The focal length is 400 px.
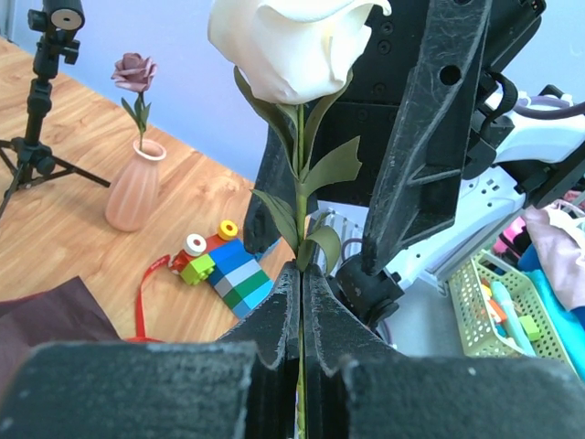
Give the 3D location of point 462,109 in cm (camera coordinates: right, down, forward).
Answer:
(7.0, -4.5, 16.0)

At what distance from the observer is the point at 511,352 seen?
67.1cm

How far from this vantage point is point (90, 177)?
1.813ft

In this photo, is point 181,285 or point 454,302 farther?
point 454,302

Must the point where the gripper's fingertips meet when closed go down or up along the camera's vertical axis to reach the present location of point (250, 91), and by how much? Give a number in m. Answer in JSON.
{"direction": "up", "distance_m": 0.059}

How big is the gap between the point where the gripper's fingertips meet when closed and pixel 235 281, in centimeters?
39.1

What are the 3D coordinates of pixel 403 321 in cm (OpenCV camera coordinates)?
(20.2, 18.5, 70.9)

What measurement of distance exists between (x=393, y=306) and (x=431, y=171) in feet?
1.248

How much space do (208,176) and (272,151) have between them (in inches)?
23.74

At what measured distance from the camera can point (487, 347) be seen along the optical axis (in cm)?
67.8

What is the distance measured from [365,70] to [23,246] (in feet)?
1.470

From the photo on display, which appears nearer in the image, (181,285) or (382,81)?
(382,81)

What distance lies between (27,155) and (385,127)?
444 mm

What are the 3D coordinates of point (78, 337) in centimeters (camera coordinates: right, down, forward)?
(-21.0, 11.5, 39.1)

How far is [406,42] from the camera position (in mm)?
171

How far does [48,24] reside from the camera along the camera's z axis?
1.227 ft

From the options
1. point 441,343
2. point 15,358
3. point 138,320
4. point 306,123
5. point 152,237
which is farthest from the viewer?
point 441,343

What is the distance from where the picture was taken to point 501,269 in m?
0.935

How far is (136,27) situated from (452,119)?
732 millimetres

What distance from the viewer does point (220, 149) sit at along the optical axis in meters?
0.833

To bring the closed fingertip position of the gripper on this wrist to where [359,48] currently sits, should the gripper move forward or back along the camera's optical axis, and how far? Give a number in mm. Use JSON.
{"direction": "back", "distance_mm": 30}

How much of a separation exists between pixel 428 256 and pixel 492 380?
0.498 m

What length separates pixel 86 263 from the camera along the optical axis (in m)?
0.480

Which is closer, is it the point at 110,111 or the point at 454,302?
the point at 110,111

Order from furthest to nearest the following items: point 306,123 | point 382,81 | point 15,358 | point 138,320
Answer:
point 138,320 > point 15,358 > point 382,81 > point 306,123

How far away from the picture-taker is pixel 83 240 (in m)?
0.500

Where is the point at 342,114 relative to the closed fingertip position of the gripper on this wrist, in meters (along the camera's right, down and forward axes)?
(0.020, -0.069, 0.040)
